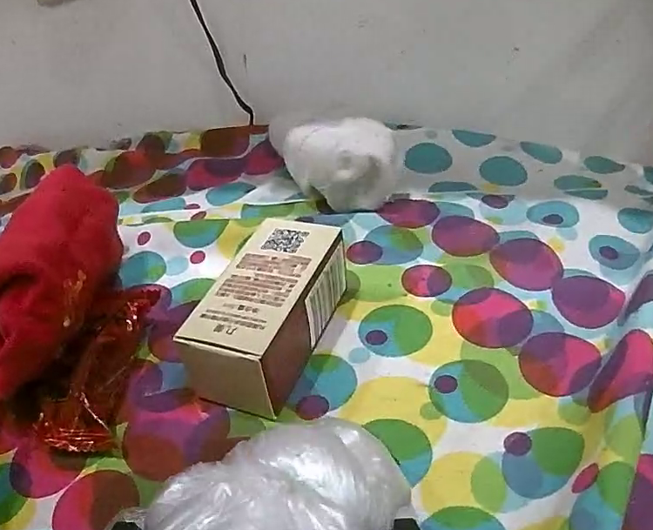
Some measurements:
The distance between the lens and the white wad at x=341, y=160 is 21.9 centimeters.
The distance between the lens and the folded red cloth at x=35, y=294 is 13.9 centimeters.
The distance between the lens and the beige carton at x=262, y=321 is 14.7 centimeters.
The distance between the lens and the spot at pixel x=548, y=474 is 12.6 centimeters.
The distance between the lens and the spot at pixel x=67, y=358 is 15.5 centimeters.
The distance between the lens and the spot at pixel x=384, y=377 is 16.3 centimeters.
